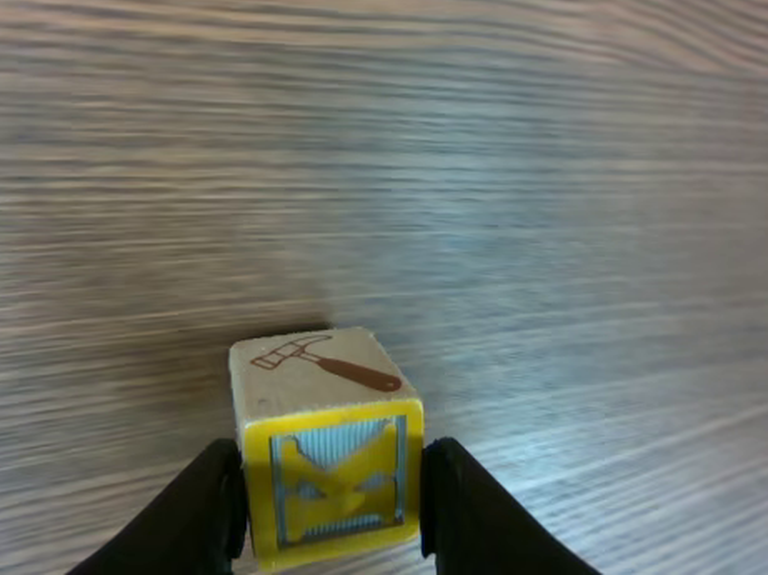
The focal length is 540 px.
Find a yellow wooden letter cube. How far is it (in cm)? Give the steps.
Position in the image: (329, 409)
Edges: (244, 457), (422, 432)
Size in pixels = sqrt((422 - 244)^2 + (457 - 432)^2) = 180 px
Actual size ≈ 2.9 cm
Distance = focal length * actual size / size in pixels = 540 * 2.9 / 180 = 8.7 cm
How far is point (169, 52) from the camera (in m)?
0.095
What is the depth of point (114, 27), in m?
0.090
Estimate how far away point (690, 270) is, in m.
0.170
